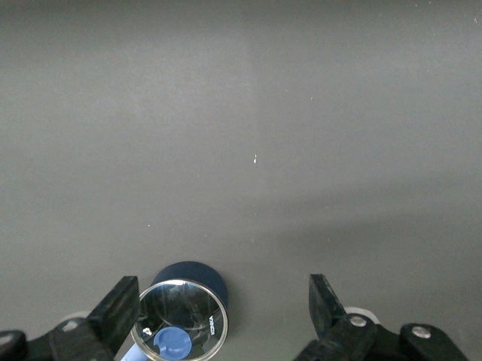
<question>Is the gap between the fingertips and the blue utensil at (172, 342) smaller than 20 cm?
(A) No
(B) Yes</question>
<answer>A</answer>
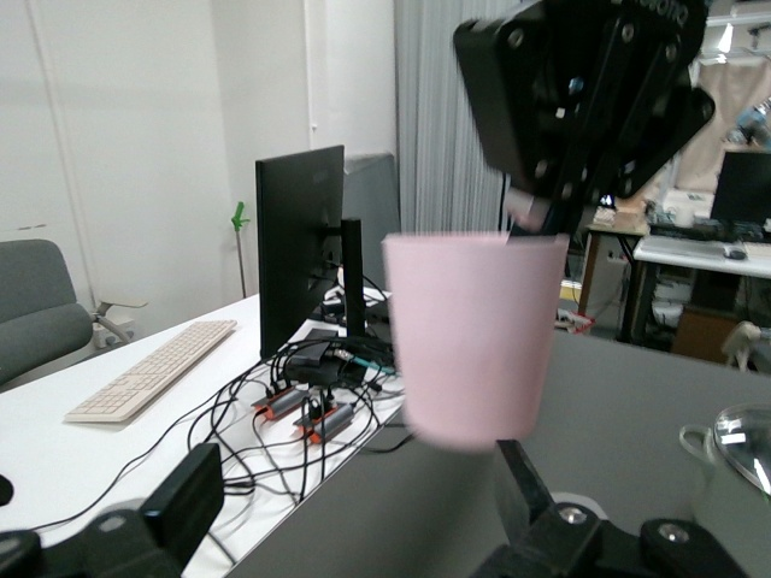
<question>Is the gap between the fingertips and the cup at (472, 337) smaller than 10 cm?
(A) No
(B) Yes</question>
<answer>B</answer>
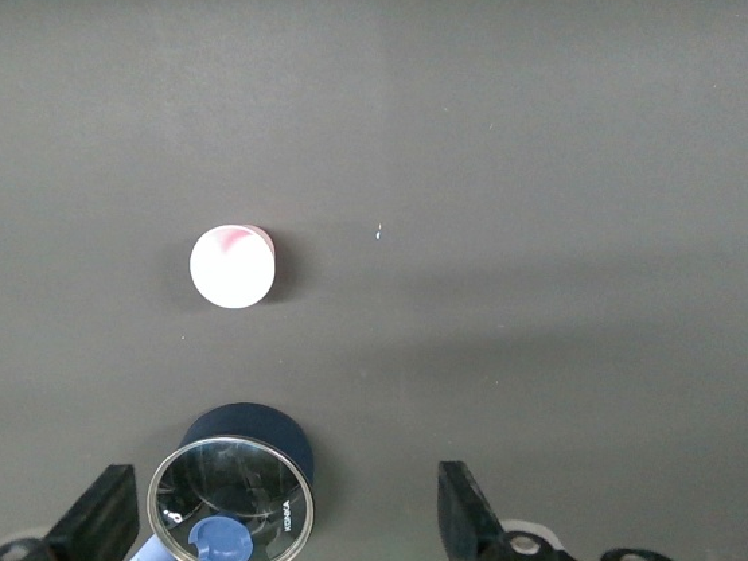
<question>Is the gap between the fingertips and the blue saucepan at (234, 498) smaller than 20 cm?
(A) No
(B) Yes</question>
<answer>A</answer>
